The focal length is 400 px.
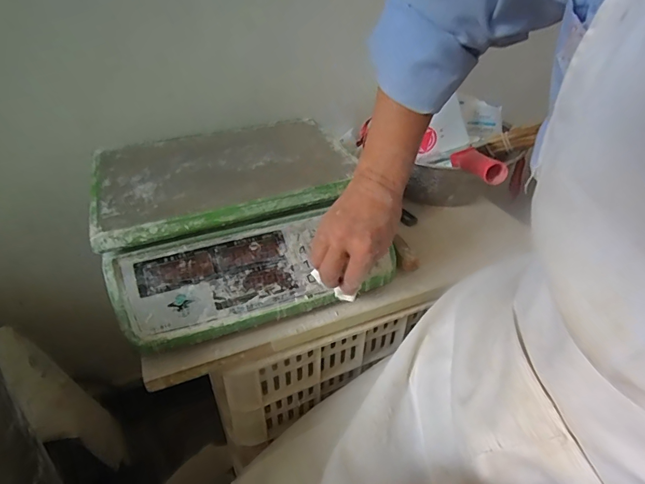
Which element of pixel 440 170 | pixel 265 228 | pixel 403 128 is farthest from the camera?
pixel 440 170

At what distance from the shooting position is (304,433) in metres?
0.457

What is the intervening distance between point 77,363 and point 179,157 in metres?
0.530

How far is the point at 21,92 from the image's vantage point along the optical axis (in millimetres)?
496

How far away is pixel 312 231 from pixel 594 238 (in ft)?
1.058

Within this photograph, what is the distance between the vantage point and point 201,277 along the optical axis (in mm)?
420

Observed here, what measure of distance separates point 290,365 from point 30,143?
0.482 m

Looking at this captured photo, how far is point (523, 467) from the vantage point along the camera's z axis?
0.274 metres

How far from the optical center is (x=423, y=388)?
0.406 meters

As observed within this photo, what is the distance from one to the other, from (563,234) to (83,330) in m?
0.850

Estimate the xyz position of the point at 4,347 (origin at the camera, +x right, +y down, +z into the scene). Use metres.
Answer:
(-0.475, 0.158, 0.597)

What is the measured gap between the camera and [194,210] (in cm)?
43.4

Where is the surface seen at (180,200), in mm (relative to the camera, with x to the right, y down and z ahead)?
(-160, -47, 451)

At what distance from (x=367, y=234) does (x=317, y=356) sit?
18.9 cm

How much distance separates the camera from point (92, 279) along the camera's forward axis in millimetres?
774

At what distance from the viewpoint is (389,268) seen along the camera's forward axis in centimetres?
47.3

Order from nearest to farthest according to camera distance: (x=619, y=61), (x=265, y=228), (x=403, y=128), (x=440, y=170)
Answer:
(x=619, y=61) < (x=403, y=128) < (x=265, y=228) < (x=440, y=170)

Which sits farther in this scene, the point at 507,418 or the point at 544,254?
the point at 507,418

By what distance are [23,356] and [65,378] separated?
0.068 meters

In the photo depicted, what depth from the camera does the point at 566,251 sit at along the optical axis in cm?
19.5

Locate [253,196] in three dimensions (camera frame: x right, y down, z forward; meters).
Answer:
(-0.080, -0.053, 0.465)

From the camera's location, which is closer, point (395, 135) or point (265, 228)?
point (395, 135)

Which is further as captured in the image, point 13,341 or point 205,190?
point 13,341
